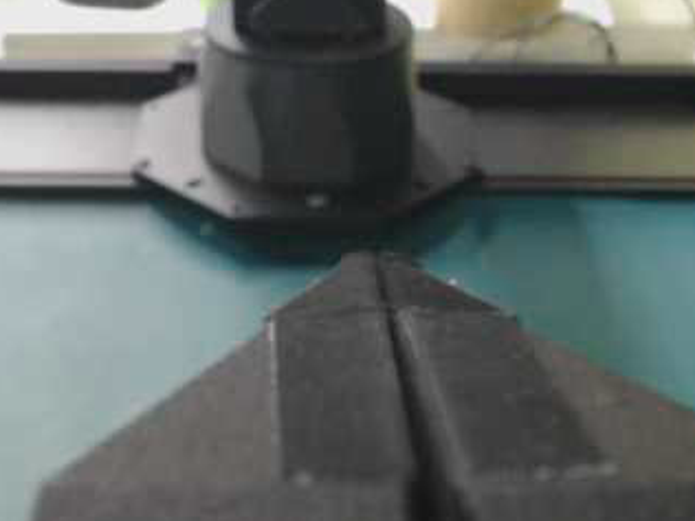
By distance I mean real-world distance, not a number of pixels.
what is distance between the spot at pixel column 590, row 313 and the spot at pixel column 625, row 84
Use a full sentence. As the crow flies, the spot at pixel column 590, row 313 to the spot at pixel column 625, row 84 is 20.8 centimeters.
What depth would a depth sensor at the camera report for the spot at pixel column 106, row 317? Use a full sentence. Along the camera's viewing axis, the spot at pixel column 106, row 317 is 53.6 centimeters out.
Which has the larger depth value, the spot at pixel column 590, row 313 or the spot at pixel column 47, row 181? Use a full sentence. Out of the spot at pixel column 590, row 313 and the spot at pixel column 47, row 181, the one further from the camera is the spot at pixel column 47, row 181.
